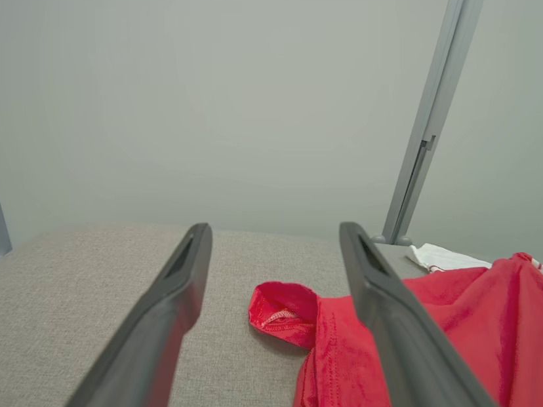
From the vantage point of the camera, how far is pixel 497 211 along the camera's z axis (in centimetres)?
78.6

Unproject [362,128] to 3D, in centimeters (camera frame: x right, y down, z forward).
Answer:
(20.0, -16.4, 70.0)

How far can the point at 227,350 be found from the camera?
0.288 meters

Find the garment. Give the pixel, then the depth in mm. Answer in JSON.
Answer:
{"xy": [493, 345], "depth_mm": 299}

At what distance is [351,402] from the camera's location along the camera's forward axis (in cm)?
23.1

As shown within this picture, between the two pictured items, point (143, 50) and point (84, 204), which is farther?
point (84, 204)

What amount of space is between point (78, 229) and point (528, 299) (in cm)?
59.3

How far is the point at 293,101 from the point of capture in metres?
0.671

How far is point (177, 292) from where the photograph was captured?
79 mm

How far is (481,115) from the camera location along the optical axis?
2.271 ft

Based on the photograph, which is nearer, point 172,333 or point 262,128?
point 172,333

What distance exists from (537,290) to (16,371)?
53.7 cm

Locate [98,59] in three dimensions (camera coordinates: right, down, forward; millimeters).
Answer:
(-342, -284, 627)

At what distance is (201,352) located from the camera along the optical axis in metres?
0.284

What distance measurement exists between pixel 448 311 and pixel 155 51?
2.128 feet

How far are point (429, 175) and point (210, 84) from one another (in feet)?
1.785

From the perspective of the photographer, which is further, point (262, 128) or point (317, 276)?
point (262, 128)

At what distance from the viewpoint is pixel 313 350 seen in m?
0.257
